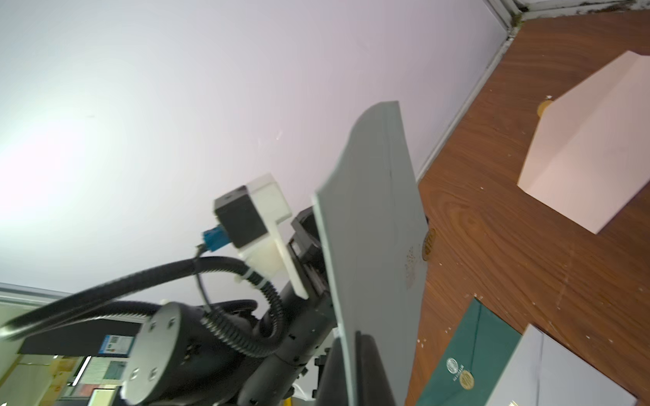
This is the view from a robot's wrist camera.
point <596, 223> range from camera - 13.2 inches
depth to point <45, 80> - 17.4 inches
camera depth of point <328, 94> - 22.2 inches
point <599, 323> z distance from camera - 11.7 inches
closest between point <99, 256> and point <448, 394> - Point <448, 394>
Distance (point <328, 94>, point <596, 223>) - 19.5 inches
camera-to-point <552, 318> distance - 13.4 inches
spatial distance point <599, 323> to point <448, 394> - 9.3 inches
